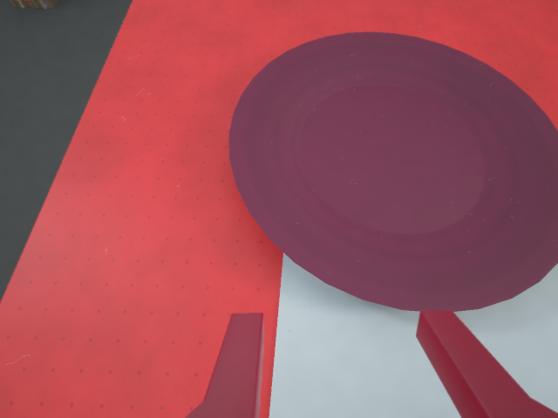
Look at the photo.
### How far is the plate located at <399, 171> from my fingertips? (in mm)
About 175 millimeters

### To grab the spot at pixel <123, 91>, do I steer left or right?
Left

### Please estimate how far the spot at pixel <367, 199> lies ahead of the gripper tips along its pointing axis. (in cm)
About 13.7 centimeters

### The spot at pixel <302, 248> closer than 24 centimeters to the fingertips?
Yes

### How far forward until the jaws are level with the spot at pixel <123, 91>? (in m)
About 0.223 meters

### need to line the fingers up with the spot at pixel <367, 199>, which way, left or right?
Right

